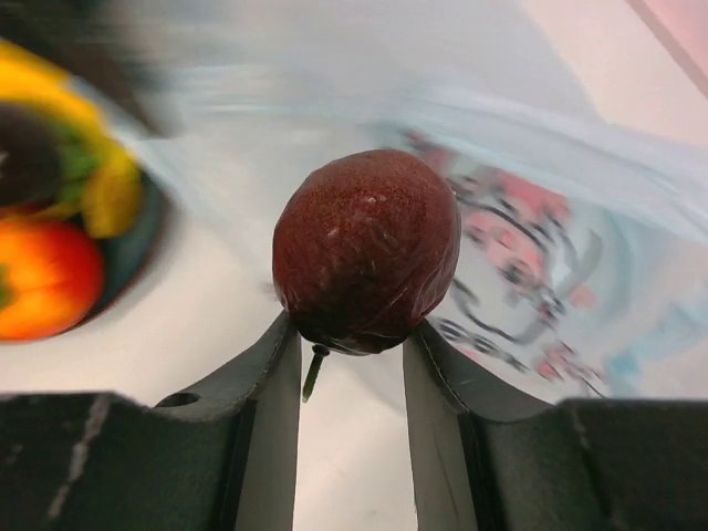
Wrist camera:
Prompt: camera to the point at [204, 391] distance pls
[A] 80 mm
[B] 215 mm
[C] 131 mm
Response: [A]

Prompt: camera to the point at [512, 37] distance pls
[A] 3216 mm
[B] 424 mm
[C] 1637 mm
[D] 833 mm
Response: [B]

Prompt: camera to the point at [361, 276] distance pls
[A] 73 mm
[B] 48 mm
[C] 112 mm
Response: [C]

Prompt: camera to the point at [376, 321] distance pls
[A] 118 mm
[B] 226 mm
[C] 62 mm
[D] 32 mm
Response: [A]

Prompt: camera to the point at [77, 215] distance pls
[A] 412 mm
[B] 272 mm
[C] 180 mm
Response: [B]

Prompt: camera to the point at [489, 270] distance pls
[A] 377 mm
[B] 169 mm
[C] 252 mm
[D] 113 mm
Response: [A]

